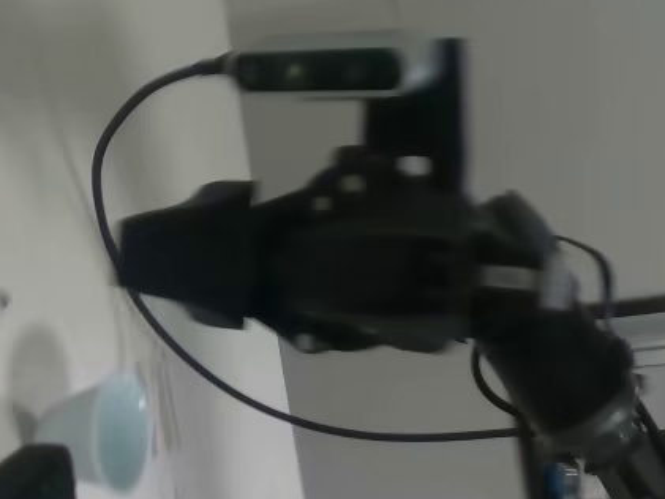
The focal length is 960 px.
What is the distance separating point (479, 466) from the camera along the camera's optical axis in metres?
1.226

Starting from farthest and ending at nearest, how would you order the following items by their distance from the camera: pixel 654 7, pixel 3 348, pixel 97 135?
1. pixel 654 7
2. pixel 97 135
3. pixel 3 348

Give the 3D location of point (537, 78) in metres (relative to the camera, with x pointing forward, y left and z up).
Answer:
(1.113, -0.240, 0.200)

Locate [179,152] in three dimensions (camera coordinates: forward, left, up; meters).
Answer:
(0.678, 0.107, 0.068)

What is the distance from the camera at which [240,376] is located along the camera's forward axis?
2.423 feet

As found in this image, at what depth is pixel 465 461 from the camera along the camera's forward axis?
1227 mm

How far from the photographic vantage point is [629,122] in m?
1.107

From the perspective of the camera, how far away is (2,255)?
0.452m

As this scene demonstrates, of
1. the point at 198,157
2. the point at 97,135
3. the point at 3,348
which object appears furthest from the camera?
the point at 198,157

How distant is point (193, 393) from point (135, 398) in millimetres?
179

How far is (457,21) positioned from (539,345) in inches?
30.23

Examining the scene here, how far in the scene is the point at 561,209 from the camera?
114.9cm

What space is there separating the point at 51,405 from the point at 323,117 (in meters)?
0.676

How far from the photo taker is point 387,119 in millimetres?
347

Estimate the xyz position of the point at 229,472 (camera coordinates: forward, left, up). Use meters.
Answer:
(0.694, 0.073, -0.159)

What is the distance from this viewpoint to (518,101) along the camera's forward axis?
1126mm

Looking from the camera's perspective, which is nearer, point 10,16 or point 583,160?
point 10,16

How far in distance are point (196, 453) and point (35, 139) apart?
25.0cm

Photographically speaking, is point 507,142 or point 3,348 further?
point 507,142

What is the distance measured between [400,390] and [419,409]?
3.3 centimetres

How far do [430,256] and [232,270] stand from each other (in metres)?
0.068

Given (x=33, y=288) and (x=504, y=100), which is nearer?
(x=33, y=288)

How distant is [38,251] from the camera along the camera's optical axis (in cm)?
48.1
